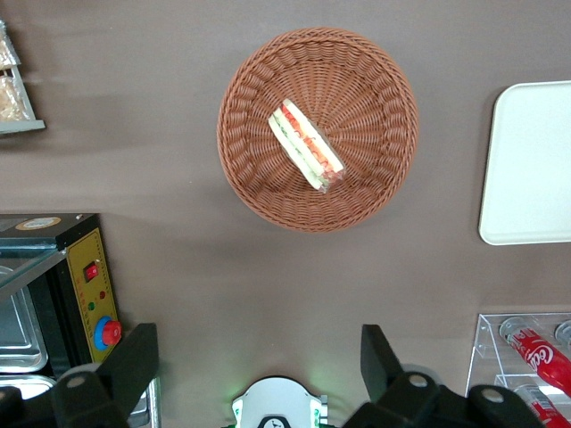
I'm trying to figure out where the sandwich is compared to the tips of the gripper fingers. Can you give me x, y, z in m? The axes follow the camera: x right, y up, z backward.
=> (0.037, 0.151, -0.312)
